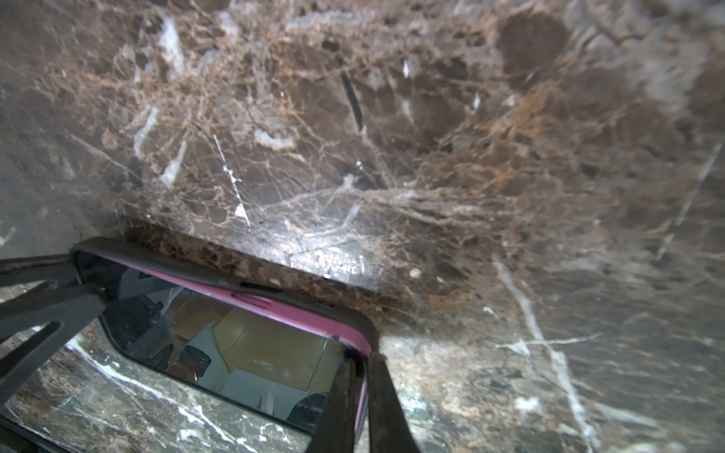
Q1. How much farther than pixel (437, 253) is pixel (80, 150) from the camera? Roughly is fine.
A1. 1in.

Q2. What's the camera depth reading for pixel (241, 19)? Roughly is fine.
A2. 3in.

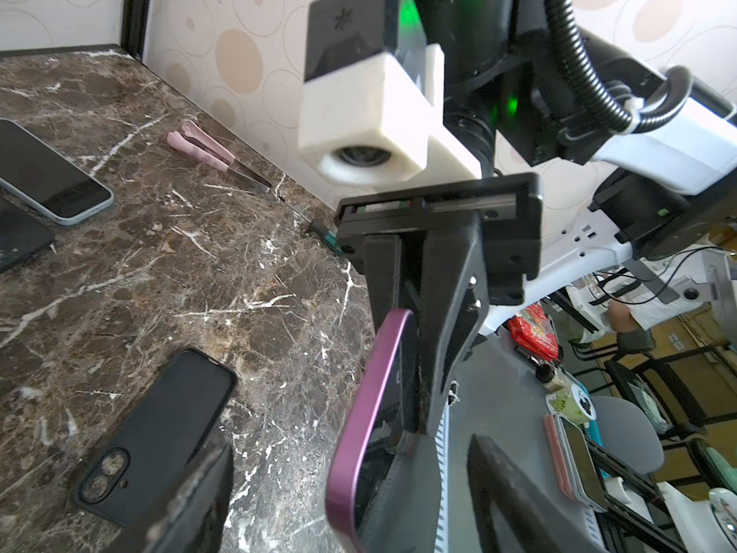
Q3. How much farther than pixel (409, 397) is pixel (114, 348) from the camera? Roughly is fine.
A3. 7in.

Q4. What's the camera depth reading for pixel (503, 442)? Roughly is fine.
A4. 23in.

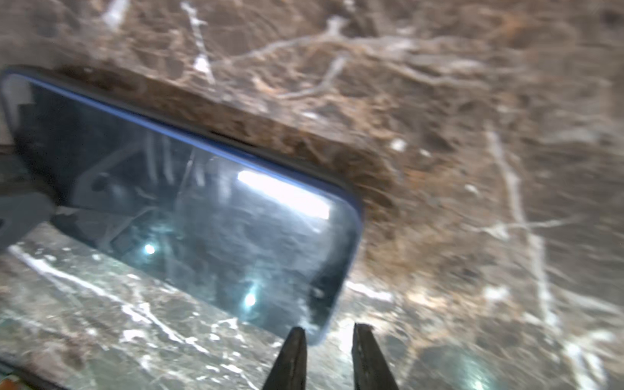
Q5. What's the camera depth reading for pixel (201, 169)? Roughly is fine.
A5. 4in.

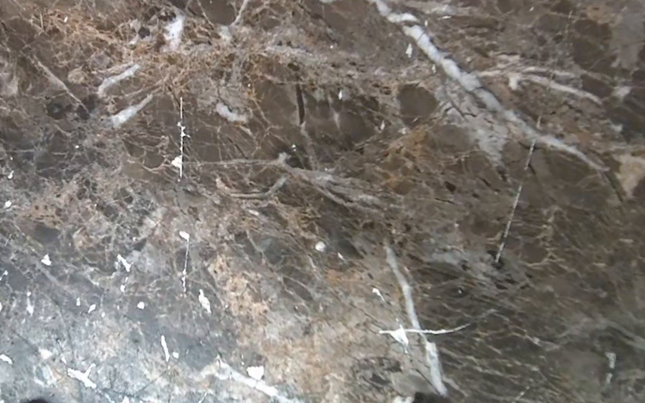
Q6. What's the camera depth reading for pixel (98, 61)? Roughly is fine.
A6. 8in.

